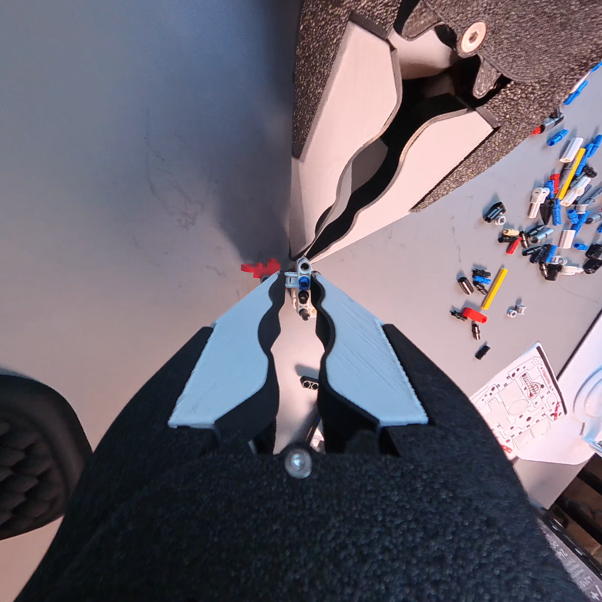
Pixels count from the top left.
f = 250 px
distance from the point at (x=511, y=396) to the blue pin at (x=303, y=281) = 30cm.
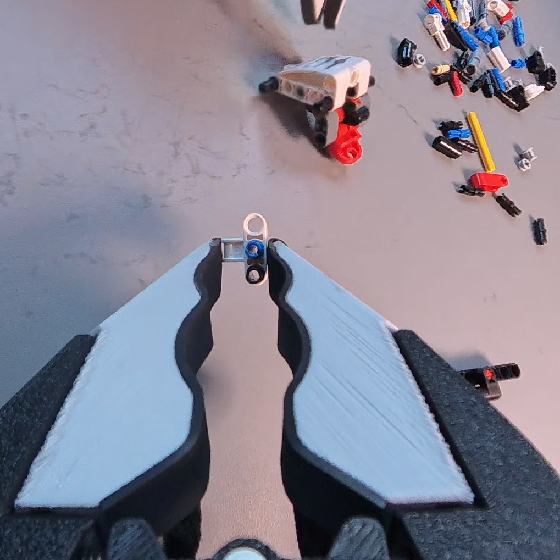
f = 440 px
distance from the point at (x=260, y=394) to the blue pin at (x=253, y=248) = 6cm.
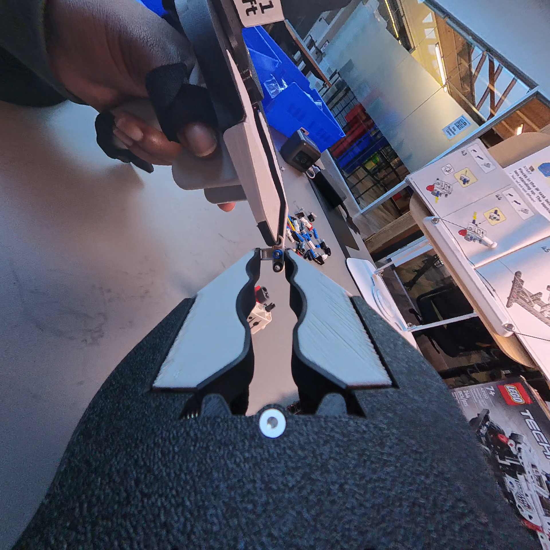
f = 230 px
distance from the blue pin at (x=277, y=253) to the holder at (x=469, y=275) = 37cm.
